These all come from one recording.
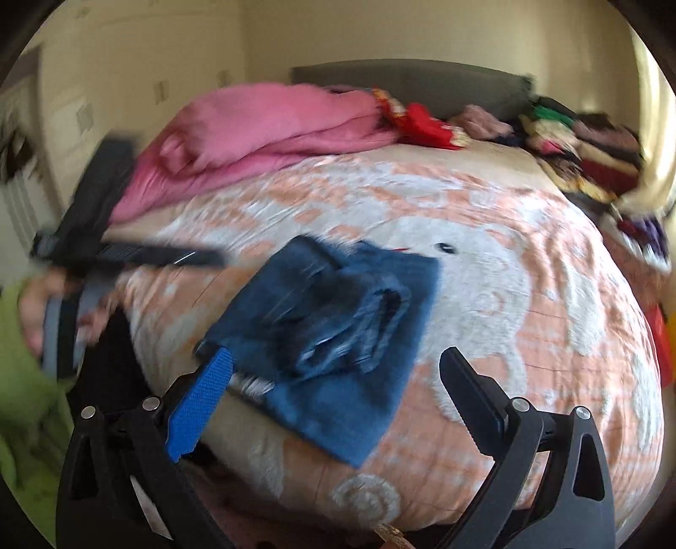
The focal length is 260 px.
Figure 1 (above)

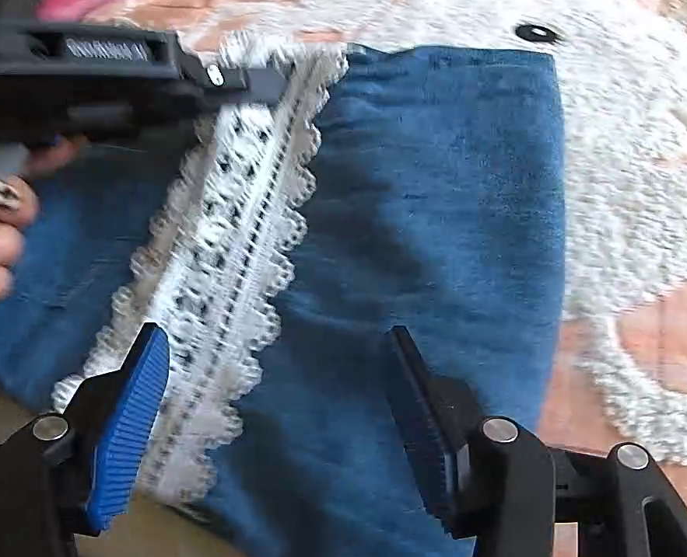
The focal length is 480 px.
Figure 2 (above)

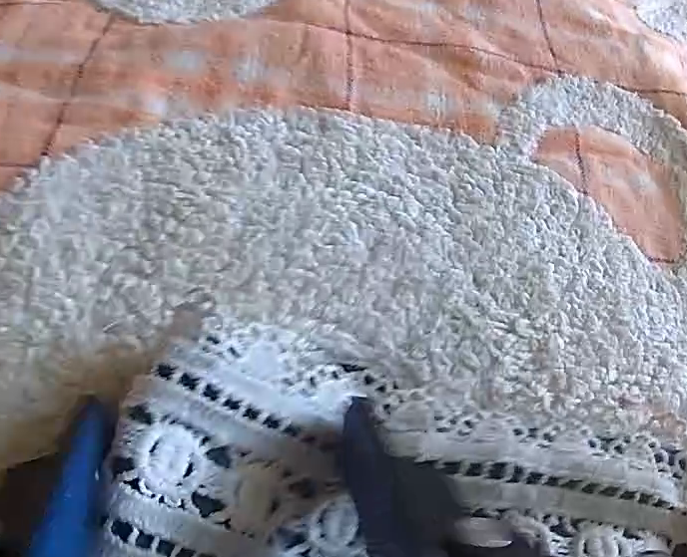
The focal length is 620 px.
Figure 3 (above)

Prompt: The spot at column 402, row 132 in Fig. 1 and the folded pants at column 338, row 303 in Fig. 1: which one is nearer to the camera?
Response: In the depth comparison of the spot at column 402, row 132 in Fig. 1 and the folded pants at column 338, row 303 in Fig. 1, the closer one is the folded pants at column 338, row 303 in Fig. 1.

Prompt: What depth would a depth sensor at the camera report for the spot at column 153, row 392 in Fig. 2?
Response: The depth at the spot at column 153, row 392 in Fig. 2 is 4 inches.

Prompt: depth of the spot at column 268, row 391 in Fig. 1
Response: Relative to the camera, the spot at column 268, row 391 in Fig. 1 sits at a depth of 8 inches.

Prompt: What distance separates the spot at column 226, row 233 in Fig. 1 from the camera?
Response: The range from the camera to the spot at column 226, row 233 in Fig. 1 is 17 inches.

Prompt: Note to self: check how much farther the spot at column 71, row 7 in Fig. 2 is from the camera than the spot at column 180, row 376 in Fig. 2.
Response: The spot at column 71, row 7 in Fig. 2 is farther from the camera than the spot at column 180, row 376 in Fig. 2 by 14 inches.

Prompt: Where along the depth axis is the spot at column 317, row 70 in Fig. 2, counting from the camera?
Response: The distance between the lens and the spot at column 317, row 70 in Fig. 2 is 8 inches.

